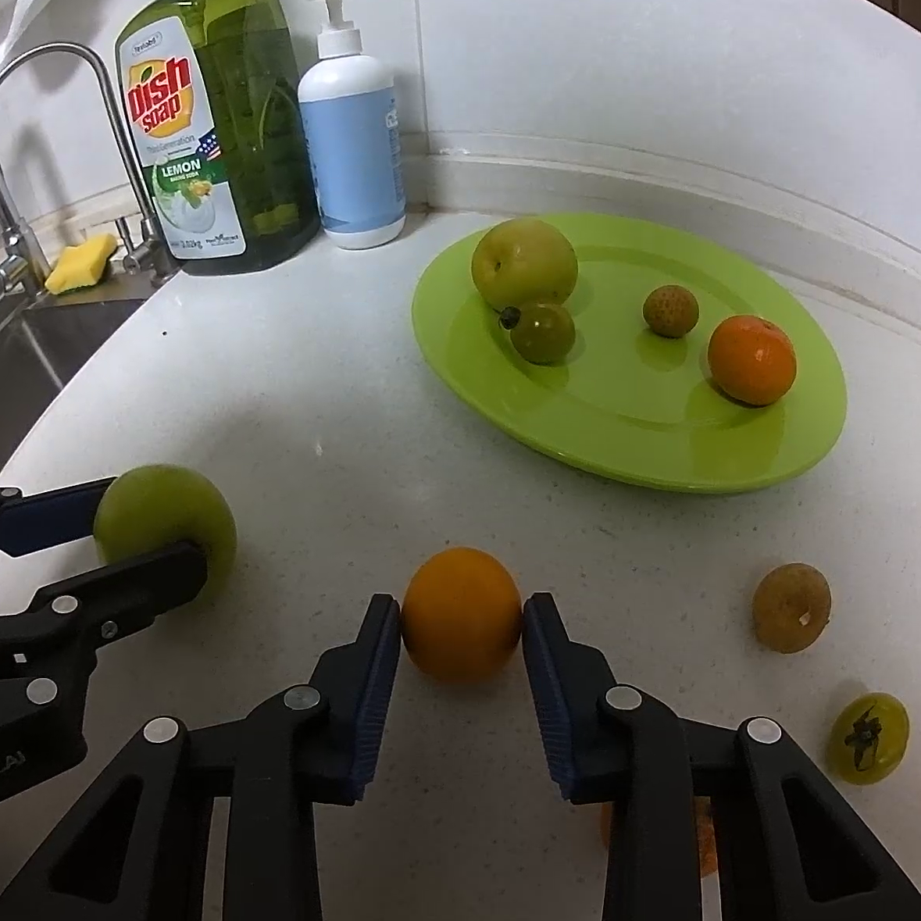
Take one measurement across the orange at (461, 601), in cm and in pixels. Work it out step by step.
Physical size ≈ 3.5 cm
Endpoints: (461, 547), (461, 681)
Apparent size = 681 - 547 = 134 px
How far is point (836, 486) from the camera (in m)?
0.167
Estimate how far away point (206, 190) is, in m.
0.236
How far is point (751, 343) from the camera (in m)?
0.167
